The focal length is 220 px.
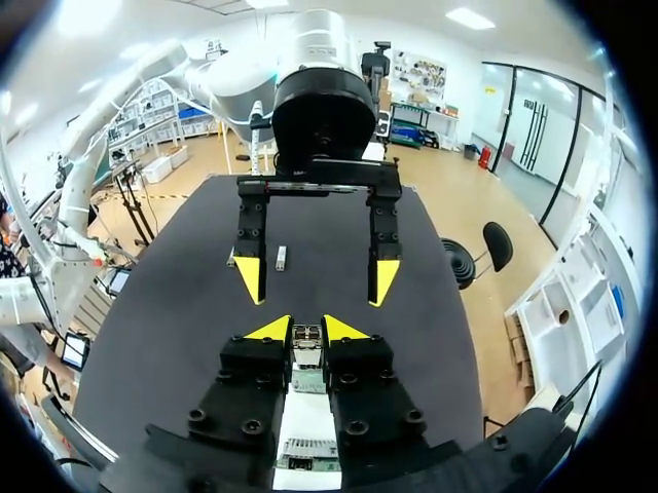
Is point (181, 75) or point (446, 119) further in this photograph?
point (446, 119)

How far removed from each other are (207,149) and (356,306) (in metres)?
3.689

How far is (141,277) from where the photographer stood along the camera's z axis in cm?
34.4

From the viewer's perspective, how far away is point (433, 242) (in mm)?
441

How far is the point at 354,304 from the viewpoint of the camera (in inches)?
13.15

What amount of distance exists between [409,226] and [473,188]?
267.6 centimetres

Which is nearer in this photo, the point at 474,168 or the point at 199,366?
the point at 199,366

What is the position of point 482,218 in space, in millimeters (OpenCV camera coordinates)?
(1779, -225, 1794)

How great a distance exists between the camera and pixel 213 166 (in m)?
2.538

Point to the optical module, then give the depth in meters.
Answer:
(306, 343), 0.106 meters

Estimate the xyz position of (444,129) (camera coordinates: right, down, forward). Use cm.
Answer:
(247.9, -210.1, 322.4)

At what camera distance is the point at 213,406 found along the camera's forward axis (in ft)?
0.158

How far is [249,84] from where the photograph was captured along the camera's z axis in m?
0.214

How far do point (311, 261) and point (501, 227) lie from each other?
0.993 metres

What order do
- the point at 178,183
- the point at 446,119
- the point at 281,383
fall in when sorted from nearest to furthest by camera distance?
the point at 281,383 → the point at 178,183 → the point at 446,119

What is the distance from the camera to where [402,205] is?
1.781ft

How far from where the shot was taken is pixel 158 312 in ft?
0.967

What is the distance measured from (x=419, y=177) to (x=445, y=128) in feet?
6.707
